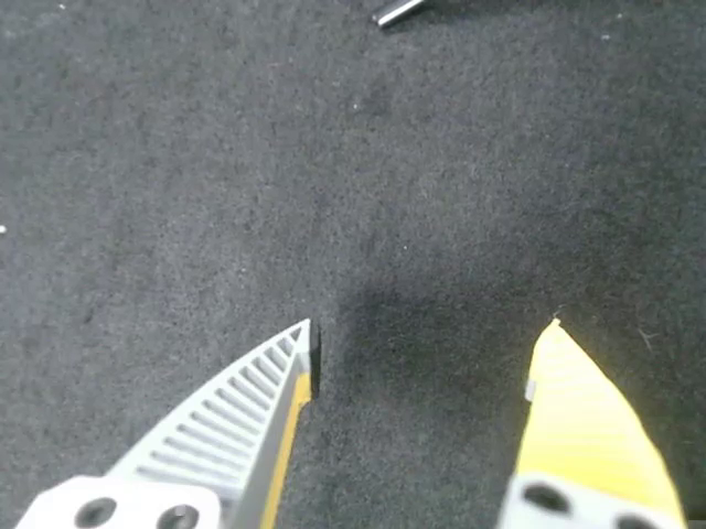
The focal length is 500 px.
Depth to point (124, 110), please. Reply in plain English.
The photo places point (124, 110) at a depth of 139 mm.
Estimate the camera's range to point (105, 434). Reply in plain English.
Point (105, 434) appears at a camera distance of 149 mm.
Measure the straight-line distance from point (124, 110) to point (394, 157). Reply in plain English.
Point (124, 110) and point (394, 157) are 76 mm apart.
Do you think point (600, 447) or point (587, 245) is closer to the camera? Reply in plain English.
Comparing point (600, 447) and point (587, 245), the smaller distance from the camera belongs to point (600, 447).
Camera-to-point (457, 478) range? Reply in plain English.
Point (457, 478) appears at a camera distance of 146 mm.
